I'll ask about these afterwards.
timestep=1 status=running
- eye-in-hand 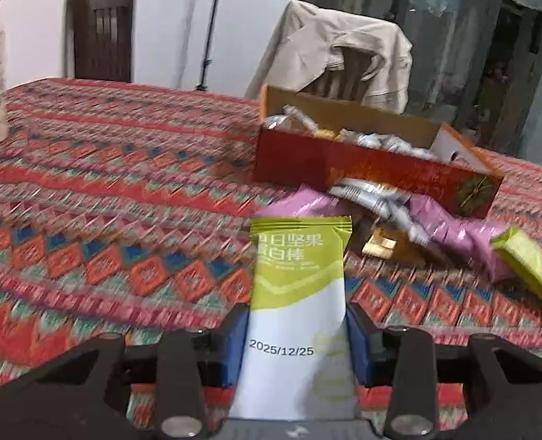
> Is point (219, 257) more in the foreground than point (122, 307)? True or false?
False
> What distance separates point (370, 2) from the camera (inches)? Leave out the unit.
77.8
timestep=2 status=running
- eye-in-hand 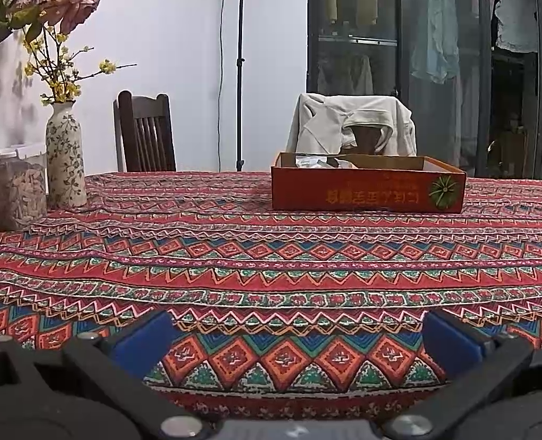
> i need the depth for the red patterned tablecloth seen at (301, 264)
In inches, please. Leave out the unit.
16.3
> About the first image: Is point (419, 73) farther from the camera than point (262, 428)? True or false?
True
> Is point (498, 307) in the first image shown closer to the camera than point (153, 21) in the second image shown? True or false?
True
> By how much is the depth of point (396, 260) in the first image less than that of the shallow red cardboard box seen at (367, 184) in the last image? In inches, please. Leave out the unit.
9.7
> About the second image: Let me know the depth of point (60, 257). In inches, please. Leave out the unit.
16.4
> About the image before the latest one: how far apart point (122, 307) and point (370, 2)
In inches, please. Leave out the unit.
89.2
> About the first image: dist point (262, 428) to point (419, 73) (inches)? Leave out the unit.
106.8
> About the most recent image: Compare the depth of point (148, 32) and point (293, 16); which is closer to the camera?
point (148, 32)
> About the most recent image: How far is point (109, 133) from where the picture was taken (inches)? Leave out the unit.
41.1
